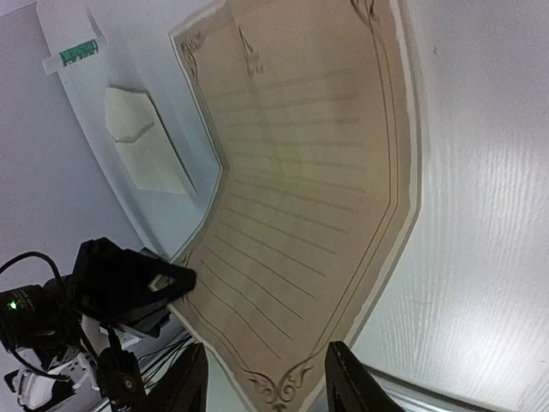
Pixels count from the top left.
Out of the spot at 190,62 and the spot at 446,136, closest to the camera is the spot at 446,136.
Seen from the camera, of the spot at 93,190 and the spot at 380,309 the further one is the spot at 93,190.
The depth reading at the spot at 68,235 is 62 cm.
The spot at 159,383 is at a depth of 7 cm.
